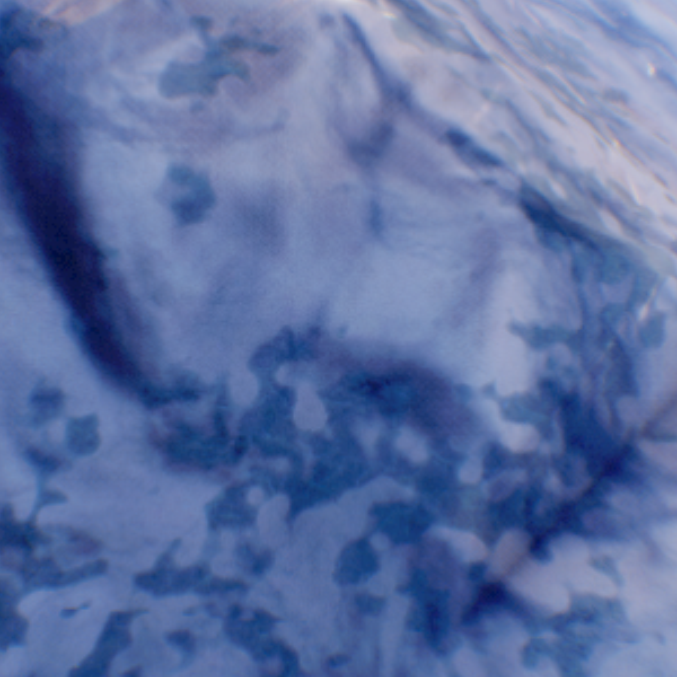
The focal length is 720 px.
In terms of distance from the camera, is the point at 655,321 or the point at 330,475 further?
the point at 655,321

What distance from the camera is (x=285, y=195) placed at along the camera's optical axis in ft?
7.68

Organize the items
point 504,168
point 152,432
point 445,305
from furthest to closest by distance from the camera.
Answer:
1. point 504,168
2. point 445,305
3. point 152,432

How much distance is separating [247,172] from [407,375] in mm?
862

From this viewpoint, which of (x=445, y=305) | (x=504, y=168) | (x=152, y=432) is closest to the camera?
(x=152, y=432)

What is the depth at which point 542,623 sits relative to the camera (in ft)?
7.95

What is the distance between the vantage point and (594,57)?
194 inches

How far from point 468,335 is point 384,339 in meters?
0.29

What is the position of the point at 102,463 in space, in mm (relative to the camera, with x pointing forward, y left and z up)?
(2317, 771, -402)

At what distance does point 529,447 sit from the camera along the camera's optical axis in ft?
8.37

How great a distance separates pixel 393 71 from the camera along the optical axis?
2659mm

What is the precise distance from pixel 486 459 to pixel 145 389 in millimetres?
1153

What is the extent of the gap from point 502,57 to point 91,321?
89.4 inches

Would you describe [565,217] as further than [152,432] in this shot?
Yes

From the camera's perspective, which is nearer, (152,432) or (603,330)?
(152,432)

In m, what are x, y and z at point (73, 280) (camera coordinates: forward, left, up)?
(2.27, 0.86, 0.19)

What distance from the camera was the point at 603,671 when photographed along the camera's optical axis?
2.37 meters

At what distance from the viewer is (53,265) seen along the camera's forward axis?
2.26m

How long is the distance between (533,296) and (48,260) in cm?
164

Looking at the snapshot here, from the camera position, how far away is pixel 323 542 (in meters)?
2.40

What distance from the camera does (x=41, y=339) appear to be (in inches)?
89.7

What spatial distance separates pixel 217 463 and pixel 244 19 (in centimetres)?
154

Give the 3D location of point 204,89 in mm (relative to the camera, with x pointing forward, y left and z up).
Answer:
(2381, 459, 848)
